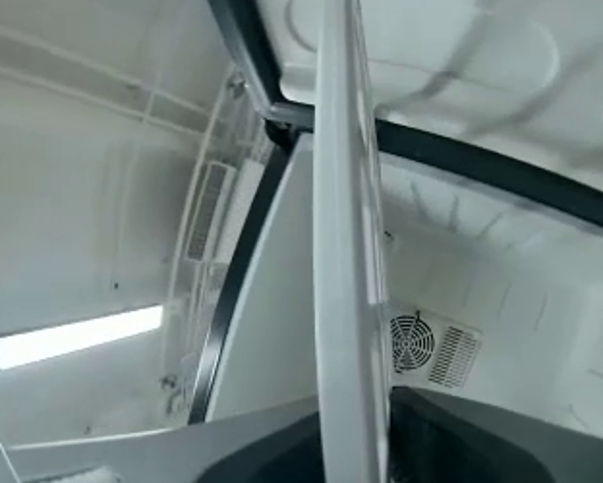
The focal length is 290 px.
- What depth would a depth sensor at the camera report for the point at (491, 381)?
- 0.33m
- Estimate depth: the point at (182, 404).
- 3.08m
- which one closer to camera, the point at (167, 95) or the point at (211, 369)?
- the point at (211, 369)
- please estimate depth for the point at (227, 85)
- 2.16m
